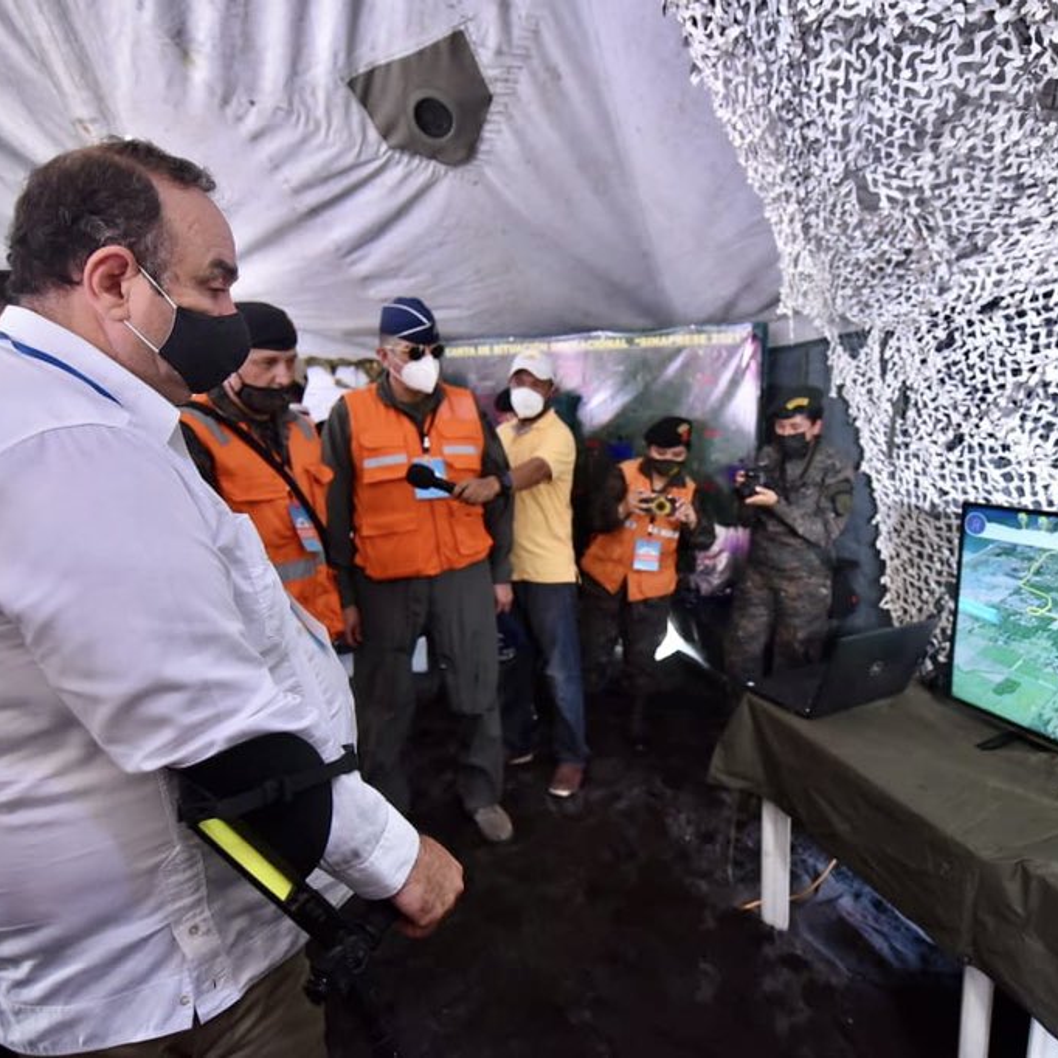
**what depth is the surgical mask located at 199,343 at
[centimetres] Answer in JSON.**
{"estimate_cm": 101.1}

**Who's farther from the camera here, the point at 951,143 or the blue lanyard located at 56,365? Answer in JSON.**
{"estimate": "point at 951,143"}

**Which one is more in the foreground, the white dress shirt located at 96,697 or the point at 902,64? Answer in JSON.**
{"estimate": "white dress shirt located at 96,697"}

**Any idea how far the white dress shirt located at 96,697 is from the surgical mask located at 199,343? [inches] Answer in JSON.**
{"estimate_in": 17.4}

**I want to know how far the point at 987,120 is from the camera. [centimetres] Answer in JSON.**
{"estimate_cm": 143.1}

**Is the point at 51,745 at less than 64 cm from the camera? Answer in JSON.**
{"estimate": false}

